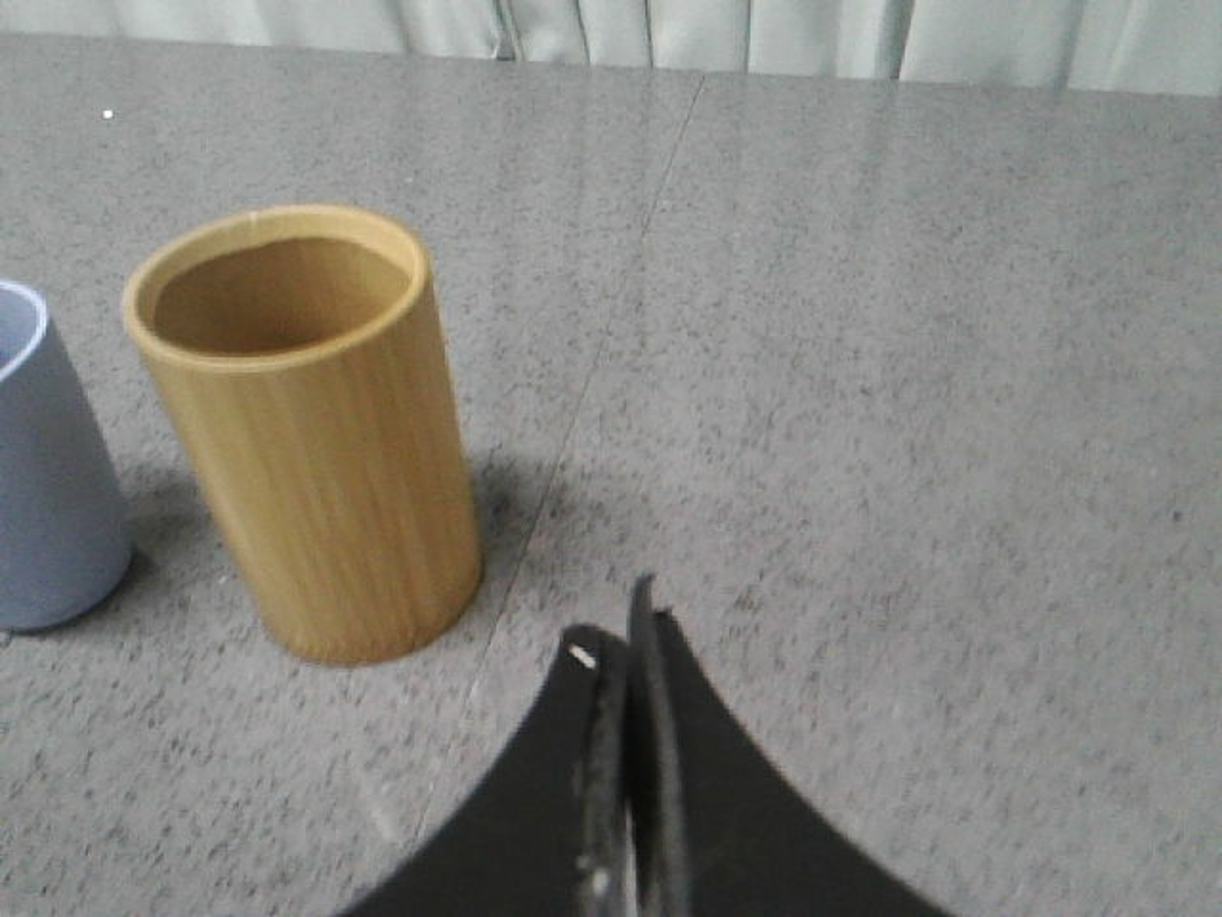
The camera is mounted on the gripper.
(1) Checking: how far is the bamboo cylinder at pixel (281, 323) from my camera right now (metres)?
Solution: I'd estimate 0.309 metres.
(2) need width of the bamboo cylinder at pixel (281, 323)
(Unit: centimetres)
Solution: Approximately 7.6 centimetres.
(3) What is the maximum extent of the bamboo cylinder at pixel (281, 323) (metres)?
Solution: About 0.147 metres.
